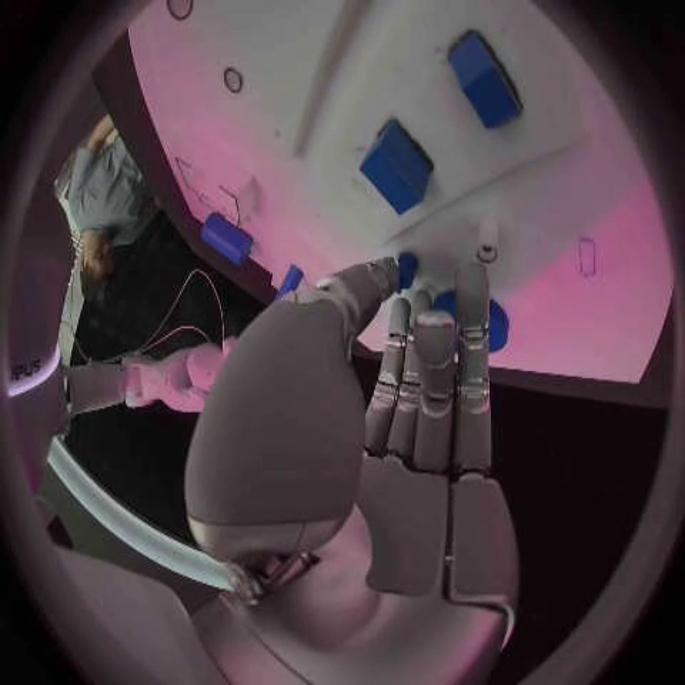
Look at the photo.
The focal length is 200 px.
**Point (199, 367) and point (223, 221): which of them is farther from the lens?
(A) point (199, 367)
(B) point (223, 221)**
A

**How far is point (475, 156) from me, looking through this camera?
(A) 4.5 cm
(B) 6.9 cm
(C) 3.0 cm
(D) 10.4 cm**
A

**Estimate the camera's range to point (286, 130).
(A) 2.5 cm
(B) 4.3 cm
(C) 7.3 cm
(D) 12.4 cm**
C

